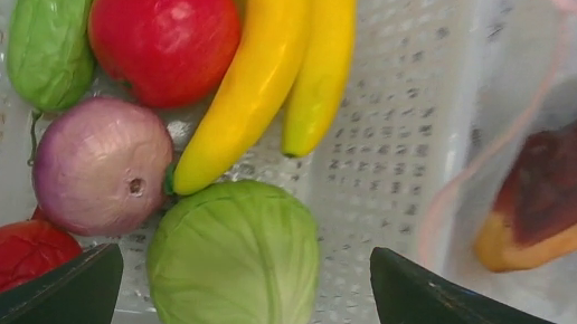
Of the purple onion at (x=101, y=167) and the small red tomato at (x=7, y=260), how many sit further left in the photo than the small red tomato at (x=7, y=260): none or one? none
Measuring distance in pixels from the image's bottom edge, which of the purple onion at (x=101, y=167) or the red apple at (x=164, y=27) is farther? the red apple
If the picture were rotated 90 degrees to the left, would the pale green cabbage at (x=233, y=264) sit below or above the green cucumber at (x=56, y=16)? above
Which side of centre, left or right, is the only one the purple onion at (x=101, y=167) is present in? left
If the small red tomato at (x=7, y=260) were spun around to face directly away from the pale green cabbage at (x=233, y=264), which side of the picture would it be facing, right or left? left
